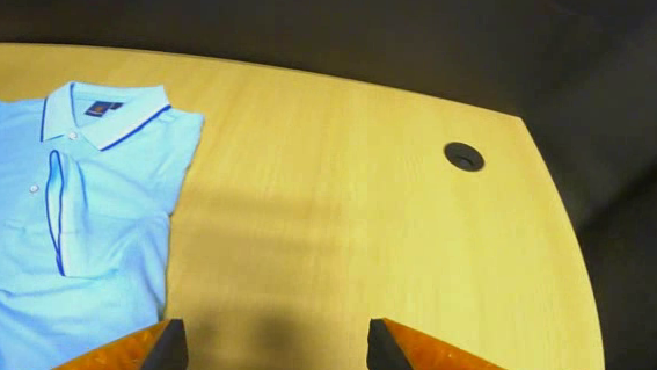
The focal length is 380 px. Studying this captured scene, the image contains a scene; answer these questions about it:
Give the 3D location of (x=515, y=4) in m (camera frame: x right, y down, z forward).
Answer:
(0.250, -0.253, 0.381)

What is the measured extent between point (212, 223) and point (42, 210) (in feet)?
0.56

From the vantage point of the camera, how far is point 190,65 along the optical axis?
0.50 m

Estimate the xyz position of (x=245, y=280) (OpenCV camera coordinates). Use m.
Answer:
(-0.065, 0.088, 0.286)

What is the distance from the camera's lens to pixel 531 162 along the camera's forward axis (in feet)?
1.55

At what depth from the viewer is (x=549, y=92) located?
19.61 inches

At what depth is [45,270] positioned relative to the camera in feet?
0.77

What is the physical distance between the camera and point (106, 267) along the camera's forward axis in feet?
0.84

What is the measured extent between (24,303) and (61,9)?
518 millimetres

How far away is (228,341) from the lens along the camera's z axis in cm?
24.7

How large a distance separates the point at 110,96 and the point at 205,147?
0.17 metres

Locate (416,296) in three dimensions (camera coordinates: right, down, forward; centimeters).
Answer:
(7.8, 10.9, 30.4)

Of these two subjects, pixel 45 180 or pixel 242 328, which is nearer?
pixel 242 328

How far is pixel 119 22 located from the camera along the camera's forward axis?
0.46 meters

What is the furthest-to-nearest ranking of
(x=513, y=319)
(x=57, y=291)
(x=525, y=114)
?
(x=525, y=114) → (x=513, y=319) → (x=57, y=291)

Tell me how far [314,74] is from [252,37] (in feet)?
0.37

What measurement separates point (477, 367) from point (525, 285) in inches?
10.88

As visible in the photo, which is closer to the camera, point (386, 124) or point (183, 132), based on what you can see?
point (183, 132)

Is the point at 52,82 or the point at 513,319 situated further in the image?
the point at 52,82

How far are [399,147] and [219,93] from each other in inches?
9.69

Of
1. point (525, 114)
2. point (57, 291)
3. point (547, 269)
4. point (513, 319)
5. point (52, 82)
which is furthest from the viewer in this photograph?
point (525, 114)

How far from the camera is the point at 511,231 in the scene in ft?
1.24

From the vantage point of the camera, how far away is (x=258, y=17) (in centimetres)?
45.0
